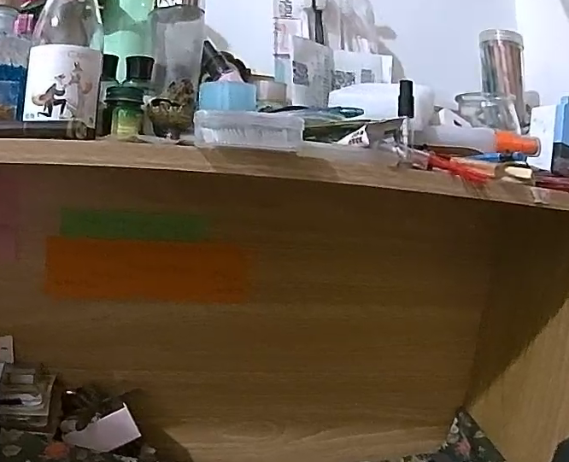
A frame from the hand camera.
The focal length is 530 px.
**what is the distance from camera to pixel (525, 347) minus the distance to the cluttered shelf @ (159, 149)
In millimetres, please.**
Roughly 255 millimetres farther from the camera.

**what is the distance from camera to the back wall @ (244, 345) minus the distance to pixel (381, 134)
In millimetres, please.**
Roughly 199 millimetres farther from the camera.

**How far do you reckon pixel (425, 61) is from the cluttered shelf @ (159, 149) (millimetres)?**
428 millimetres

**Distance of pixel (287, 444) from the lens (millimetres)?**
Looks like 581 millimetres.

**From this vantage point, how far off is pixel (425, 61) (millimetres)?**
Roughly 608 millimetres.

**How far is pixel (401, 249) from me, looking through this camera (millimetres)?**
Maybe 602 millimetres.

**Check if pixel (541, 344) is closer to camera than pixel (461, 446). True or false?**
true

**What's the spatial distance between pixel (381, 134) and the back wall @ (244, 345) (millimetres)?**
Somewhere around 296 millimetres.

